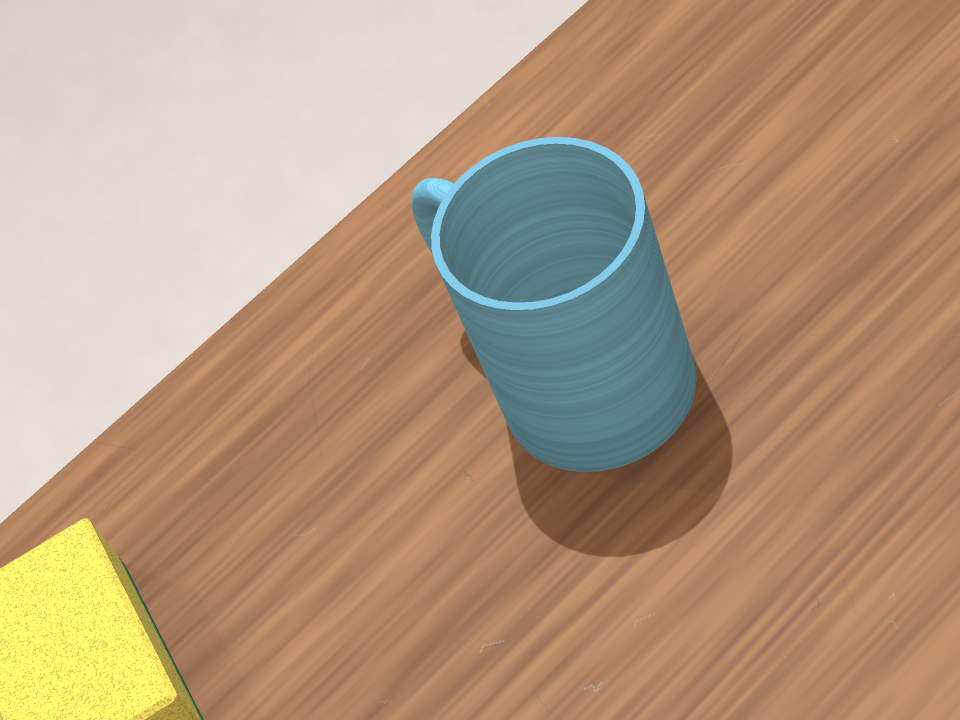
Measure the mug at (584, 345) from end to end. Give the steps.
Real size: about 12.3 cm
Endpoints: (506, 147), (630, 462)
Apparent size = sqrt((630 - 506)^2 + (462 - 147)^2) = 339 px
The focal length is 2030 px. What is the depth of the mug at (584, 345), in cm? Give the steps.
Distance = focal length * real size / apparent size = 2030 * 12.3 / 339 = 73.7 cm
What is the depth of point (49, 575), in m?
0.726
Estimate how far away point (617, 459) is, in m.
0.728
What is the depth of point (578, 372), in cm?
68.4
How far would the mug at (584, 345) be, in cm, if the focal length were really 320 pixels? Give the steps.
Distance = focal length * real size / apparent size = 320 * 12.3 / 339 = 11.6 cm
